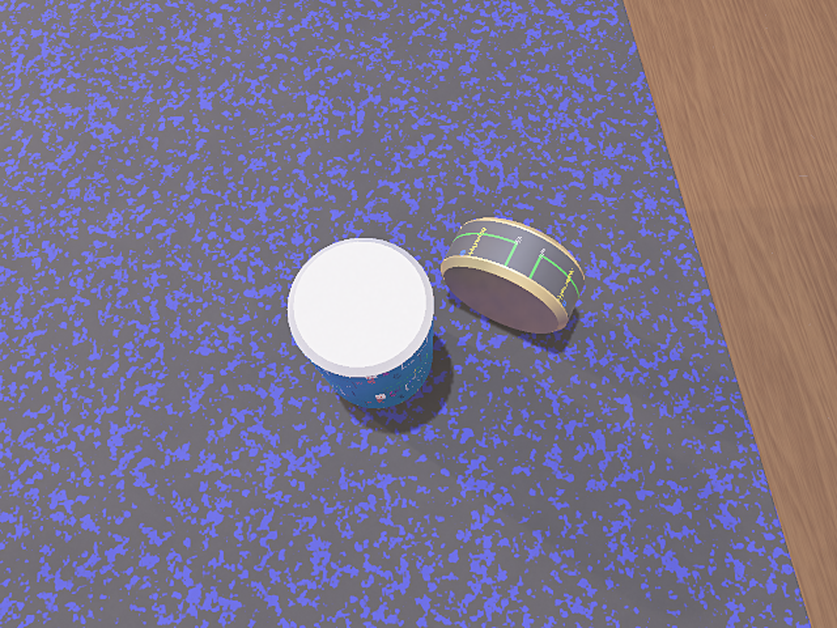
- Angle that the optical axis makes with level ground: 72 deg
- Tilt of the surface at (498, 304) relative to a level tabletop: 90 deg
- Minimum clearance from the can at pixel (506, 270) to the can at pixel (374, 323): 0.9 inches
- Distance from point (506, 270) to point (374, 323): 3.3 inches
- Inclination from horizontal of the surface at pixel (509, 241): 11 deg
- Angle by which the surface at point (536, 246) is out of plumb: 81 deg
